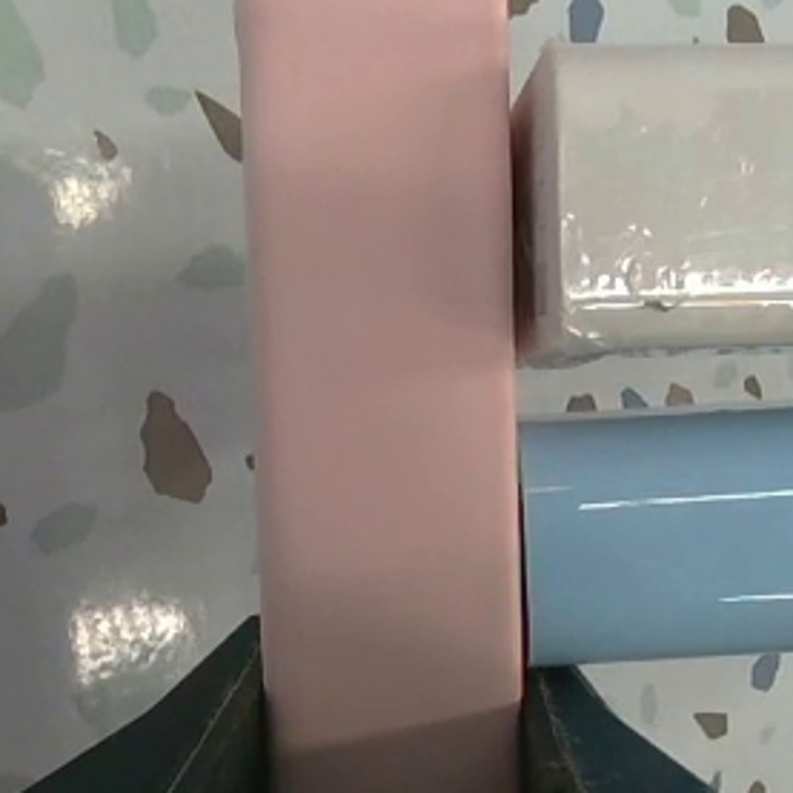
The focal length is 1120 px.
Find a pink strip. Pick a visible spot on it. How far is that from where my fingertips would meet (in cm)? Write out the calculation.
Where the fingertips would meet: pixel (400, 643), depth ≈ 14.8 cm
Pink strip: pixel (370, 41), depth ≈ 10.9 cm
Forward = object depth − fingertip depth = 10.9 − 14.8 = -3.9 cm
Right of the fingertips ≈ -0.1 cm
Down from the fingertips ≈ -6.5 cm
Straight-line distance = √(forward² + right² + down²) = √((-3.9)² + (-0.1)² + (-6.5)²) = 7.6 cm
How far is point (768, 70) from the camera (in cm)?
10.1
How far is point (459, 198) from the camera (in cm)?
10.9
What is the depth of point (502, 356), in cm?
11.1
